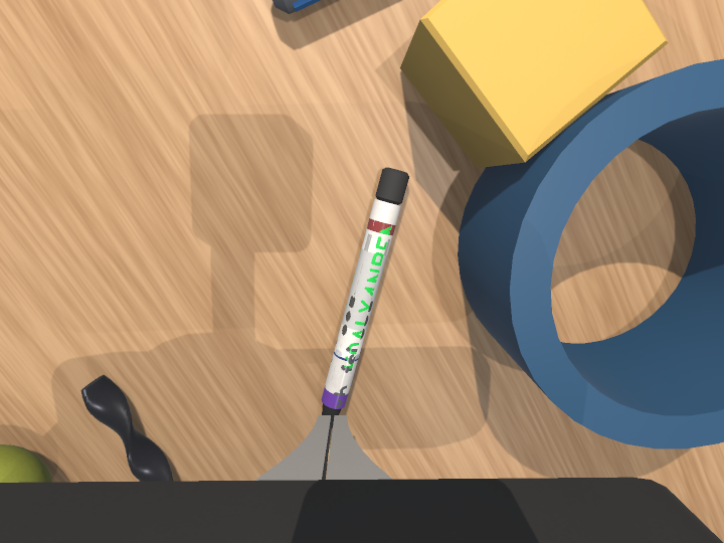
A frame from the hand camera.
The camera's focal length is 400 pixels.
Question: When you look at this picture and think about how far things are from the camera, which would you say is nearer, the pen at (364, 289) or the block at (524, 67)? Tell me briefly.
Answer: The block, by the look of it.

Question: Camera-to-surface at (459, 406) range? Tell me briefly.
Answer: Depth: 15.5 cm.

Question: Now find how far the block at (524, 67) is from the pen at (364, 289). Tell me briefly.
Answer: Roughly 7.7 cm in a straight line.

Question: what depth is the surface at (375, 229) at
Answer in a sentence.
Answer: Its depth is about 13.0 cm.

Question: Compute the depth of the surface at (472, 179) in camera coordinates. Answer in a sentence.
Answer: It's 13.6 cm away.

